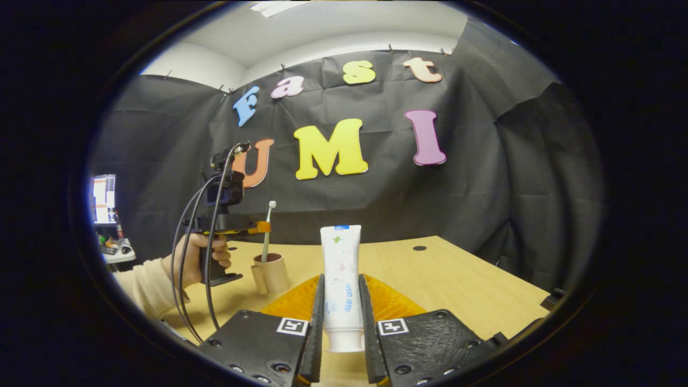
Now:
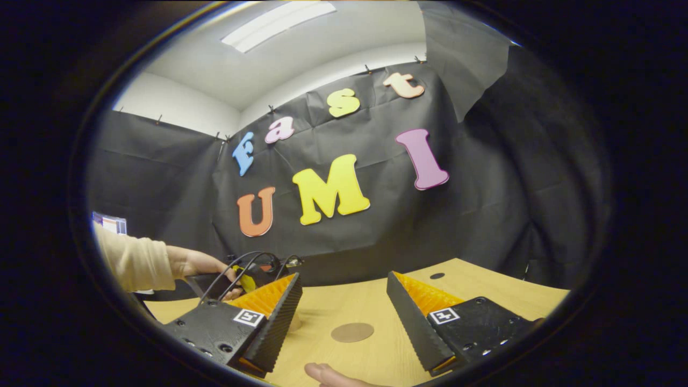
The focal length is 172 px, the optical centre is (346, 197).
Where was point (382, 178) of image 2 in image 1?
[384, 146]
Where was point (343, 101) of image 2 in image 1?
[359, 71]
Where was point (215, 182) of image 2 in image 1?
[210, 133]
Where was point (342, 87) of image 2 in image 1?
[360, 58]
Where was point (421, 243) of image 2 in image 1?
[408, 214]
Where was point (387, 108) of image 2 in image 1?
[401, 85]
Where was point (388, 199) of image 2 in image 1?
[386, 167]
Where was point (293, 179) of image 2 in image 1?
[295, 134]
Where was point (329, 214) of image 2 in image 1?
[326, 171]
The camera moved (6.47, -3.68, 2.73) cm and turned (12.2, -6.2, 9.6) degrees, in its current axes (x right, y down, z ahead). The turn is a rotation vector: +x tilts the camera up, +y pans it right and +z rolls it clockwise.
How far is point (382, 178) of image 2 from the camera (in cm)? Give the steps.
Match in image 1: (384, 146)
Lens distortion: too large to triangulate
Depth: about 73.4 cm
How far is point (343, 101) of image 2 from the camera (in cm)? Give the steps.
Match in image 1: (359, 71)
Lens distortion: too large to triangulate
Depth: about 94.0 cm
